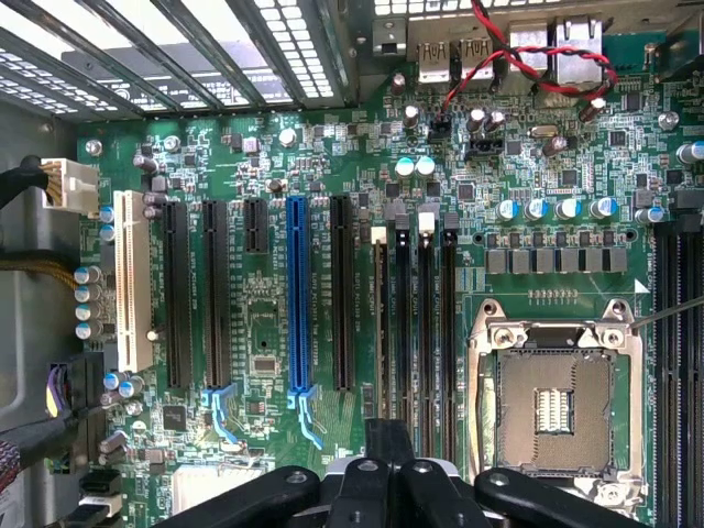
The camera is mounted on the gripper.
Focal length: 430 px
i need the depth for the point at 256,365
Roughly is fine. about 21 centimeters
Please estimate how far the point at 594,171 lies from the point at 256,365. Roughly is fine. about 18 centimeters
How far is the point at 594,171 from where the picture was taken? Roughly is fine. about 19 centimeters
